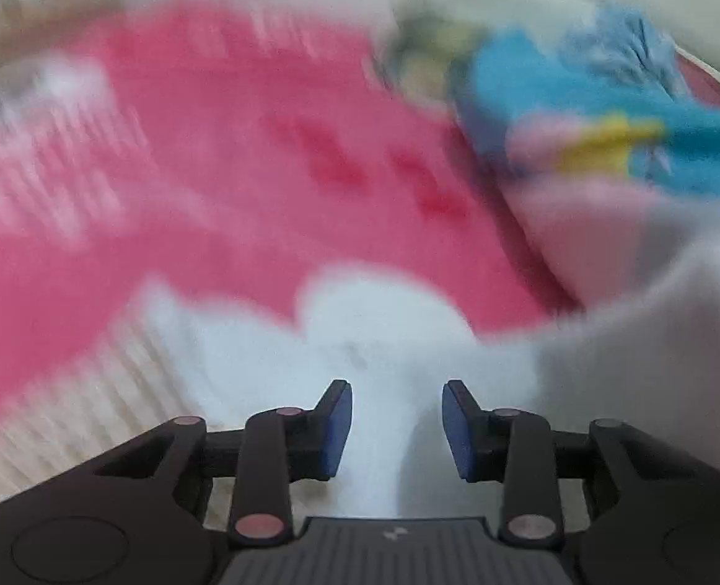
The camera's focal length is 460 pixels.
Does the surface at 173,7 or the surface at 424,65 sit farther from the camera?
surface at 173,7
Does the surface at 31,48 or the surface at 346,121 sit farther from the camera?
surface at 31,48
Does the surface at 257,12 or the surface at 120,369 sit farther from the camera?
surface at 257,12
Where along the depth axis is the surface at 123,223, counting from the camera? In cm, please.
26.0
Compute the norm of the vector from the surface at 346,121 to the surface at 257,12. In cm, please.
40.5
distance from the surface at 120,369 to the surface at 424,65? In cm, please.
51.1
